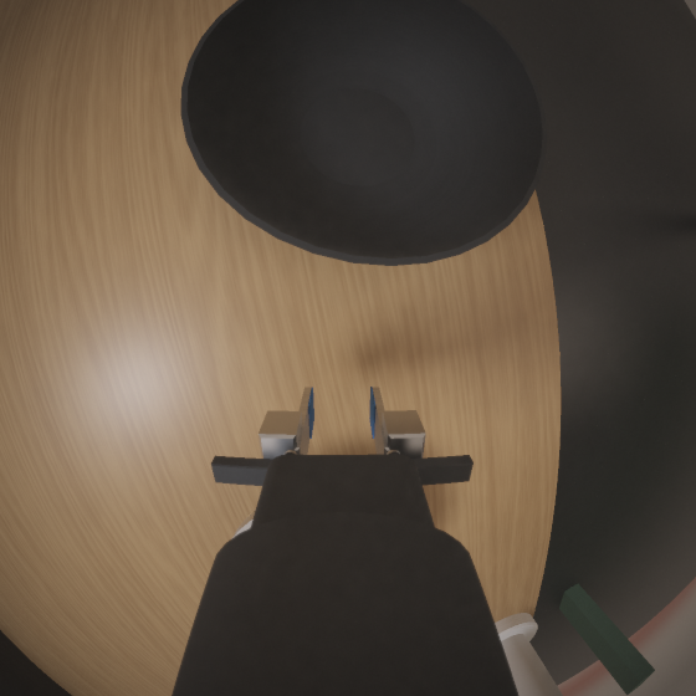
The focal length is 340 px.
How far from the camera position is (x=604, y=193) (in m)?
1.034

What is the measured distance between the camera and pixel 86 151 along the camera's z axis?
0.159 metres

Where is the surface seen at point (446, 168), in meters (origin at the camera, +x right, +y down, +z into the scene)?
(0.059, -0.108, 0.180)

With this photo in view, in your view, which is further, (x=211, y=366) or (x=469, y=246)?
(x=211, y=366)

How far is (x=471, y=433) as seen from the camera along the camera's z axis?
0.741 ft

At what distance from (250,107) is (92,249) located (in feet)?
0.439

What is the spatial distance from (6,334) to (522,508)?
45.0cm

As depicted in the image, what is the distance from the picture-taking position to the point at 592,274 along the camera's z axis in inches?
42.60

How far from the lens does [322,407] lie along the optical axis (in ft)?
0.686

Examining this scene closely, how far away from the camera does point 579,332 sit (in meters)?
1.114

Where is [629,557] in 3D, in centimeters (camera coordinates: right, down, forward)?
(202.7, 150.8, 152.5)

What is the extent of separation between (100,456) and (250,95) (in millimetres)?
260

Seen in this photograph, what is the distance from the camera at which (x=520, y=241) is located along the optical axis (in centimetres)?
20.7

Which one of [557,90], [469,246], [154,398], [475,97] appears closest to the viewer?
[469,246]

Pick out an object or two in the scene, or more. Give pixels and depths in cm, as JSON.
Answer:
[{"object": "bowl", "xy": [366, 124], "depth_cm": 17.8}]

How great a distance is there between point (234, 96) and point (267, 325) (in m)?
0.134

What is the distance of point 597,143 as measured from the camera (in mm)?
995

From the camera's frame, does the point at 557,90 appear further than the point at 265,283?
Yes
